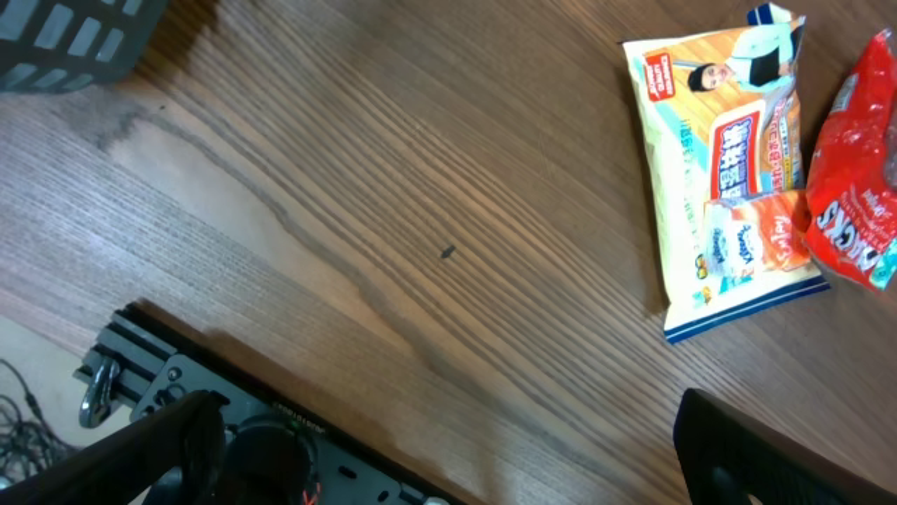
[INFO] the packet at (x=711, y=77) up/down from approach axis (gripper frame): Up 0.046 meters
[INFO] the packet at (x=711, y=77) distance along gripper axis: 0.237 meters
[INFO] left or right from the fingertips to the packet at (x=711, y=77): Right
